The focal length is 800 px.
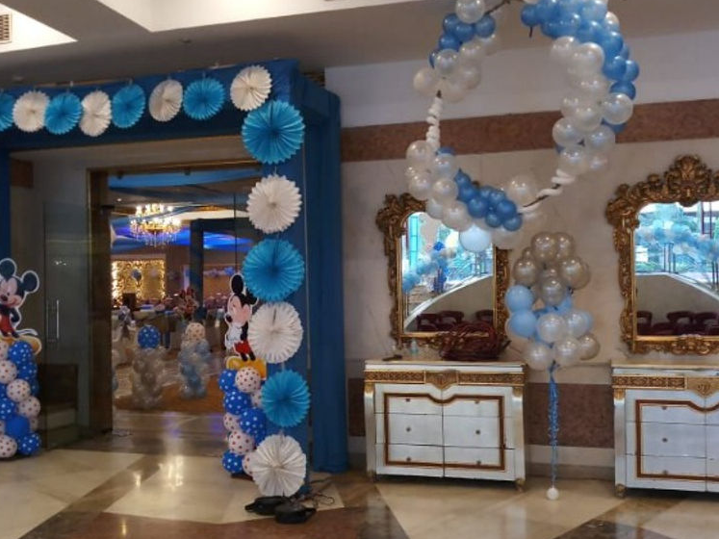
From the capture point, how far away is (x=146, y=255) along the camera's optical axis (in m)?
8.38

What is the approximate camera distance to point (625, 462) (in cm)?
529

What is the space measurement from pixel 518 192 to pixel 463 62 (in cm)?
84

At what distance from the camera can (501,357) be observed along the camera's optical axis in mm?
5886

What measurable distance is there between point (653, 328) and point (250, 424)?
9.65 ft

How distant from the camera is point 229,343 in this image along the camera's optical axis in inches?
242

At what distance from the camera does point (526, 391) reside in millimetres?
5820

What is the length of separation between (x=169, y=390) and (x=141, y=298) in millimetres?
1624

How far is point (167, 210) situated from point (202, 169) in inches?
42.5

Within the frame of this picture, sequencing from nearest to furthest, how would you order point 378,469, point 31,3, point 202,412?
point 31,3 < point 378,469 < point 202,412

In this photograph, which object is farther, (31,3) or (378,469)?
(378,469)

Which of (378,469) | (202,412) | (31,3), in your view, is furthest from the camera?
(202,412)

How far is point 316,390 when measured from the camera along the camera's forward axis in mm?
6024

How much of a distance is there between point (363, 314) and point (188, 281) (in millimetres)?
2987

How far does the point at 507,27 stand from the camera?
549 cm

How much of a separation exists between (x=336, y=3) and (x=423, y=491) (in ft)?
10.8

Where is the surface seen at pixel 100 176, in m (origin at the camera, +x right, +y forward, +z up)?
(-2.46, 7.52, 0.88)

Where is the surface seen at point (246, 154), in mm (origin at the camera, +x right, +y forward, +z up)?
(-977, 6900, 996)

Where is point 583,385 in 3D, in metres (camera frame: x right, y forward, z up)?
(1.63, 5.84, -0.85)

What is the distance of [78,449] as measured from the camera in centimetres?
696

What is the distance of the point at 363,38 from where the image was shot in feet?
18.4

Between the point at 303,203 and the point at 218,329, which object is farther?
the point at 218,329
